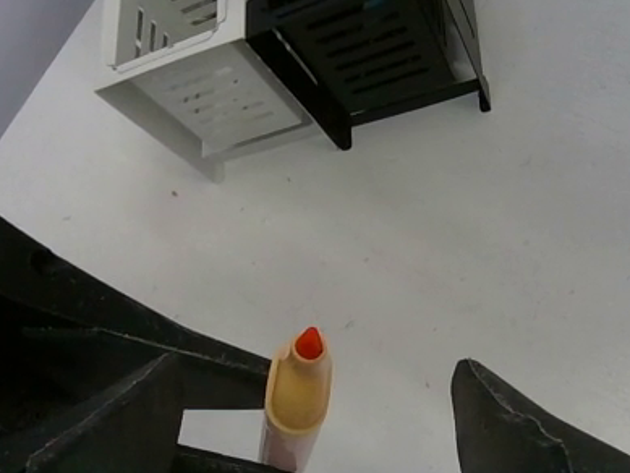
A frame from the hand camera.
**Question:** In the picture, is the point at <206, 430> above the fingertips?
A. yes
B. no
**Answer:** B

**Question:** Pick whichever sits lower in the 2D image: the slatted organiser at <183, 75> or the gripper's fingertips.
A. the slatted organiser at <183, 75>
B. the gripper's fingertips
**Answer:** B

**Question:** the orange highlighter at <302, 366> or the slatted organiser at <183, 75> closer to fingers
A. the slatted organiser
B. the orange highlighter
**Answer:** B

